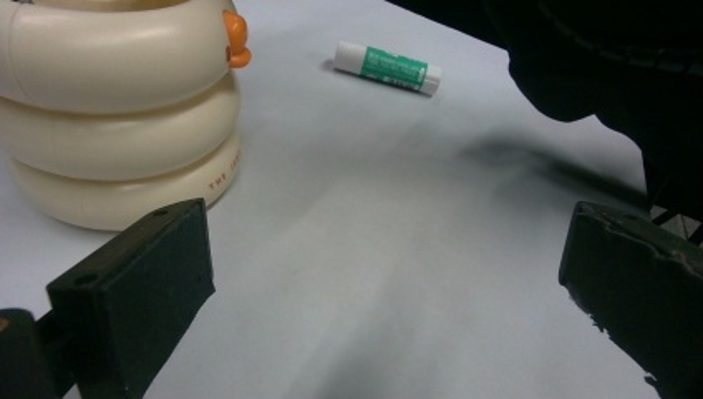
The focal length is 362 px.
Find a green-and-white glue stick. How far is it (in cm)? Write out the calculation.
Position in the image: (390, 69)
Edge pixels: (336, 53), (439, 82)
Size in pixels = sqrt((439 - 336)^2 + (82 - 53)^2) = 107 px
Actual size: about 9.6 cm
Distance from the camera = focal length * actual size / size in pixels = 362 * 9.6 / 107 = 32.5 cm
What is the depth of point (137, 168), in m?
0.14
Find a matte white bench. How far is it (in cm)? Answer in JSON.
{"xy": [373, 206], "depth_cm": 22.0}
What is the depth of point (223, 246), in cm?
17.8
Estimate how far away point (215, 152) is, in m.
0.17
